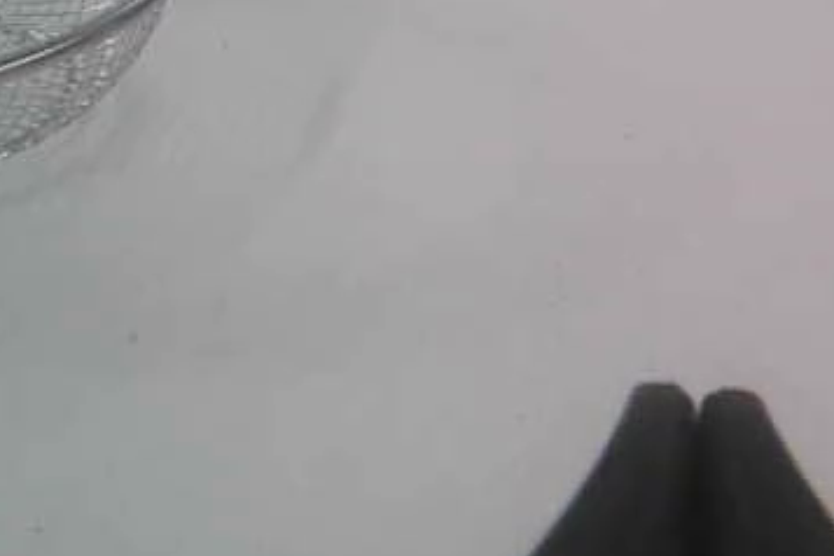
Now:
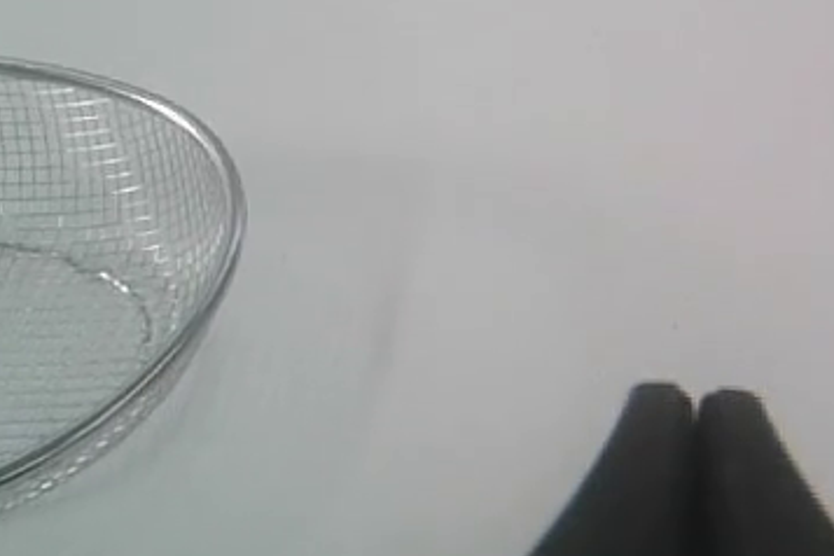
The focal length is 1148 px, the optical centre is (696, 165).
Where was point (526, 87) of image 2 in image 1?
out of view
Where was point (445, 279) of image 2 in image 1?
[391, 74]
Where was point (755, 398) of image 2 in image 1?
on the gripper
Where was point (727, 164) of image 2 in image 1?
[690, 19]
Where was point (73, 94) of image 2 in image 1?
out of view
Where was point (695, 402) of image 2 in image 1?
on the gripper
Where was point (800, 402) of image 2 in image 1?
[748, 200]
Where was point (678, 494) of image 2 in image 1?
on the gripper
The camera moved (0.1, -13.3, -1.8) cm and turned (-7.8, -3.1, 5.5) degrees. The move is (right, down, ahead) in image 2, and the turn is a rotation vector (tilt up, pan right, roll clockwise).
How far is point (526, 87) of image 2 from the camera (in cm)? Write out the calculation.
Same point in image 1: out of view, so can't triangulate
Depth ≈ 55.2 cm
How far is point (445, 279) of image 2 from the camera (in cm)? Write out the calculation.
Same point in image 1: (391, 74)
Lens distortion: small
With the camera's turn undone = (391, 74) rotated by (7.8, 3.1, -5.5) degrees = (437, -56)
Disparity in y = -56 − 279 = -335 px
Pixels from centre = -56 − 165 = -221 px
Depth = (focal length × move down − pixels from centre × move ahead) / disparity = (1148 × (-13.3) − (-221) × (-1.8)) / (-335) = (-15268.4 − 397.8) / (-335) = -15666.2 / (-335) = 46.8 cm
